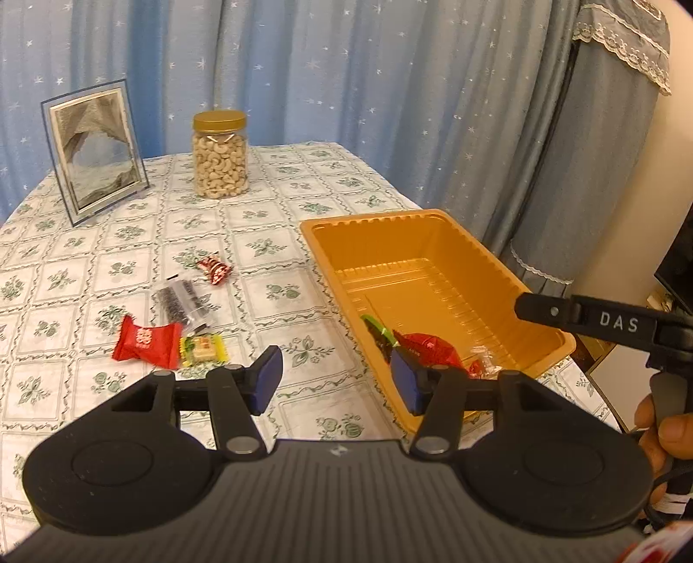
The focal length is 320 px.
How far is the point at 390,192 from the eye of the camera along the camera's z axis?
58.9cm

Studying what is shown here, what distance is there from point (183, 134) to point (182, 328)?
0.58 metres

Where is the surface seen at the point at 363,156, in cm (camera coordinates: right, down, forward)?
(8.3, -38.3, 100.0)

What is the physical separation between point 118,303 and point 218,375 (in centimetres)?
30.9

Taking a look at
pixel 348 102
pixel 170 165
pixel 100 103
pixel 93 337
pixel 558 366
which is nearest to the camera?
pixel 93 337

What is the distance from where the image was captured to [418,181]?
1.01 meters

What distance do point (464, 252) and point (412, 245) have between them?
0.07 meters

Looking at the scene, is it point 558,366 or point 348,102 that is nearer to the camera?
point 558,366

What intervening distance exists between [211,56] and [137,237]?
48.0cm

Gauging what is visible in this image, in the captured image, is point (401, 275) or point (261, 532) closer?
point (261, 532)

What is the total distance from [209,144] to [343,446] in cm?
51.2

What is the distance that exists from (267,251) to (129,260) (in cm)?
19.2

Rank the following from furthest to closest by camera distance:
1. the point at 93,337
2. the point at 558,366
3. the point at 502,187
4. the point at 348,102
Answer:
the point at 502,187
the point at 348,102
the point at 558,366
the point at 93,337

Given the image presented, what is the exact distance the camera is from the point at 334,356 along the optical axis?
0.31 metres

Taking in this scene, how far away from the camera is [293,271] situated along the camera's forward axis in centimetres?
39.8

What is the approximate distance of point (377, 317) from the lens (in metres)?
0.36

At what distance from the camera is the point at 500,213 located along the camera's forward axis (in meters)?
1.30

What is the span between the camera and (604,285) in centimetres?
115.6

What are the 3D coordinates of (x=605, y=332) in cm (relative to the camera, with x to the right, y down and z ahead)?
(13.9, 3.0, 12.3)

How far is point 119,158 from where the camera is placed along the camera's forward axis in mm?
442

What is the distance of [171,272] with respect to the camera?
365mm

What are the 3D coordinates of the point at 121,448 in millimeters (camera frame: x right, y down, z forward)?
(-46, 37, 50)
